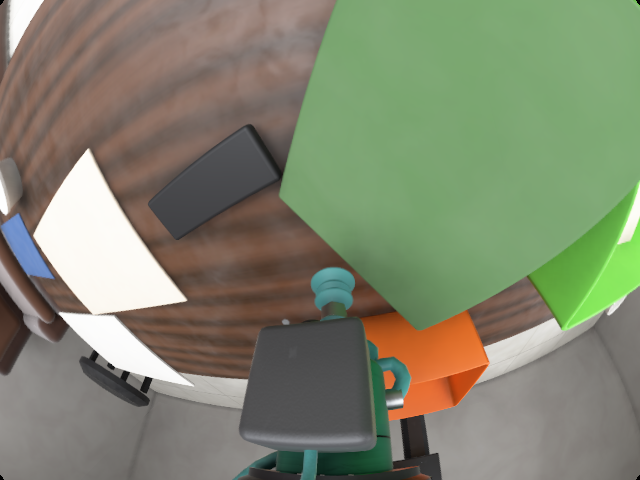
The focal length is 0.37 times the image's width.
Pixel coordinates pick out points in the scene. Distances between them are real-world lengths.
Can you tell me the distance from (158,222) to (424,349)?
0.317m

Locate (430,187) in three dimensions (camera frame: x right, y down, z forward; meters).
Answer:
(0.050, -0.024, 0.098)

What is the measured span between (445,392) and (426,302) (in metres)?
0.311

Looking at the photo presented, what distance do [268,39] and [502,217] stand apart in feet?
0.591

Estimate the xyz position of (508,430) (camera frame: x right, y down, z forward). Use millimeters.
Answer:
(1508, 1524, 1035)

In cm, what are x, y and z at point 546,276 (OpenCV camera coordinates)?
(14.5, 2.3, 10.3)

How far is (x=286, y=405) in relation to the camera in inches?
1.79

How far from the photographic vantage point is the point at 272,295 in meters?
0.268

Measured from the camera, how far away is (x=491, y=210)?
3.23 inches

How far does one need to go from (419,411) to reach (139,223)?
1.559 ft

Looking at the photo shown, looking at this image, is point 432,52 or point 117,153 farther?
point 117,153

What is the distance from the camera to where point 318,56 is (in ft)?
0.315

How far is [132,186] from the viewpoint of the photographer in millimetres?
190

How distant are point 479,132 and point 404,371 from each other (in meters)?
0.096

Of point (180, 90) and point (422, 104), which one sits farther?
point (180, 90)

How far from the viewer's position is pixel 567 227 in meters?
0.058

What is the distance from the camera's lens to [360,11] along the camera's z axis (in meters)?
0.069

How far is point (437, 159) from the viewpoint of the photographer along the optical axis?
89 millimetres

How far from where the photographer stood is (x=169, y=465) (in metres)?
1.279

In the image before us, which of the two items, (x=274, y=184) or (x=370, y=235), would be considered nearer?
(x=370, y=235)

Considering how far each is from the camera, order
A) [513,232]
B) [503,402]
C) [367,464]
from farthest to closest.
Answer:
[503,402] > [513,232] > [367,464]

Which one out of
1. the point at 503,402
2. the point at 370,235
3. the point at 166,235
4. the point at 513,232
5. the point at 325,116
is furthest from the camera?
the point at 503,402

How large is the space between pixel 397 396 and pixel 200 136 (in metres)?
0.212
